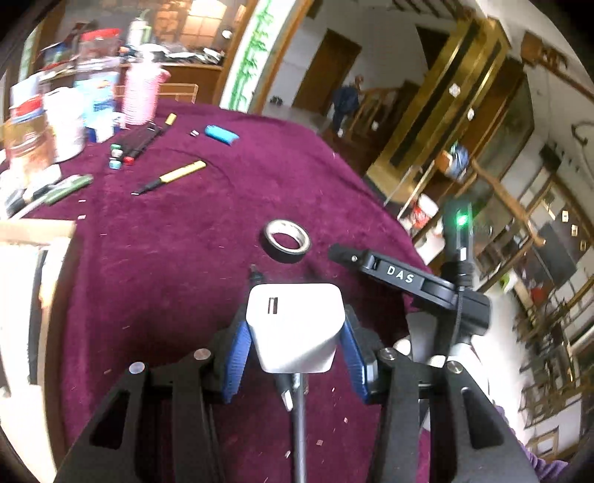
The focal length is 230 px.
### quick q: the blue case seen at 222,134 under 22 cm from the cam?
Nope.

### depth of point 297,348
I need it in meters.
Roughly 0.105 m.

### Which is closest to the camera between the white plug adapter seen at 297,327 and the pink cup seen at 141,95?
Pretty sure it's the white plug adapter.

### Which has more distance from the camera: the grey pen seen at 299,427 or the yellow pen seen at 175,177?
My answer is the yellow pen.

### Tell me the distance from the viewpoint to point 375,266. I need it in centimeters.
Somewhere near 18.1 cm.

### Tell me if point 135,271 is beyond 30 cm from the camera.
Nope.

